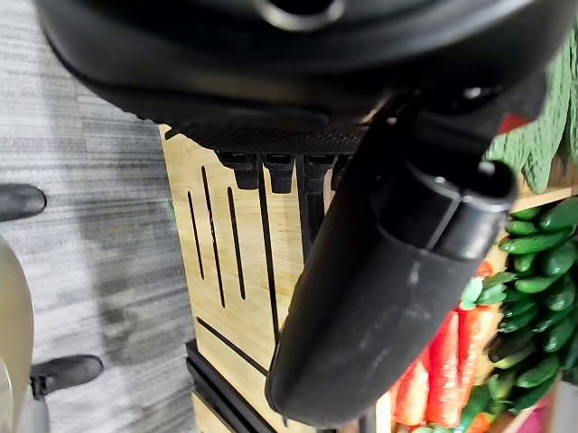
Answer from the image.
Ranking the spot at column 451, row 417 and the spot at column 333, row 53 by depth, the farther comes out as the spot at column 451, row 417.
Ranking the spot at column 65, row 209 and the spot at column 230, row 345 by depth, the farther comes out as the spot at column 65, row 209.
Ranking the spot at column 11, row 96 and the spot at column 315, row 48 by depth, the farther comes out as the spot at column 11, row 96.
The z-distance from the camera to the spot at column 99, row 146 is 24 in.
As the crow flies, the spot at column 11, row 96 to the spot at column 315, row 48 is 31 in.
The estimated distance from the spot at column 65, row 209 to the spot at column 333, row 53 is 29 in.
